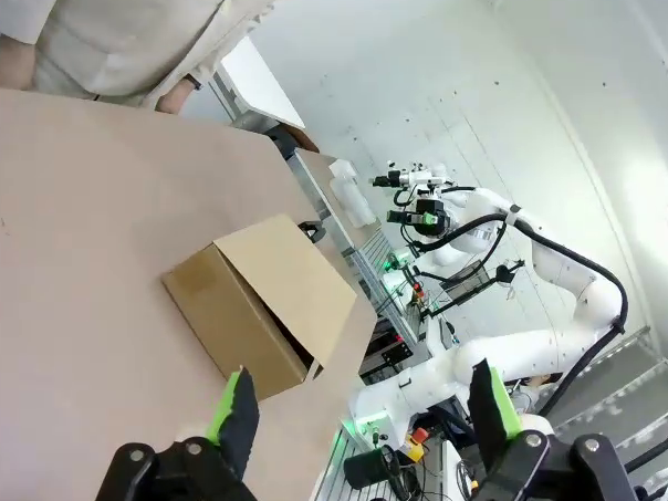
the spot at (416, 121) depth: 10.4 ft
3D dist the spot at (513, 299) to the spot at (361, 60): 8.1 ft
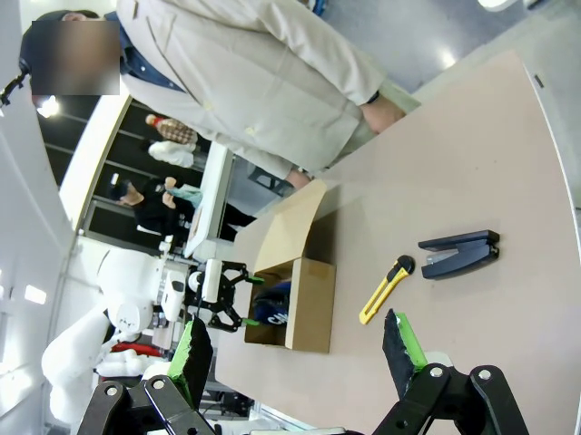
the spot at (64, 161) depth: 17.1 ft
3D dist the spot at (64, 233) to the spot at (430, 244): 17.9 ft
